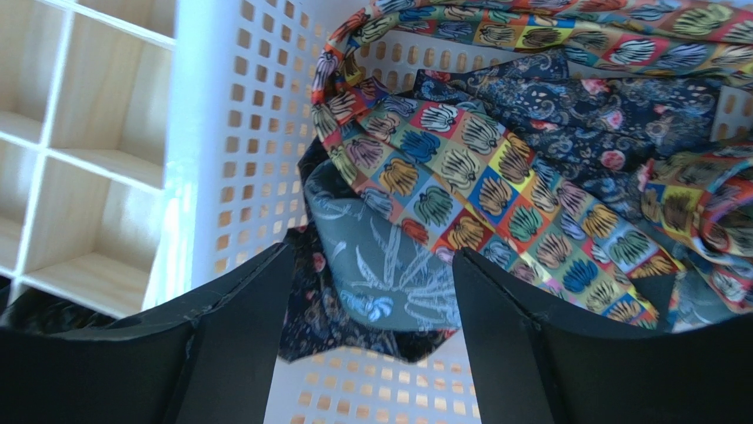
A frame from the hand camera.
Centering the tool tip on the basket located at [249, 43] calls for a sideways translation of 4.7cm to the left.
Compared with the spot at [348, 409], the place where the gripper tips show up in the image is higher.
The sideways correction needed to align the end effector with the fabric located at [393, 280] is 1.1cm to the right.
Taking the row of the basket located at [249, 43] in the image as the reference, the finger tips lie below it.
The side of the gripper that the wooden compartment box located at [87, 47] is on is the left.
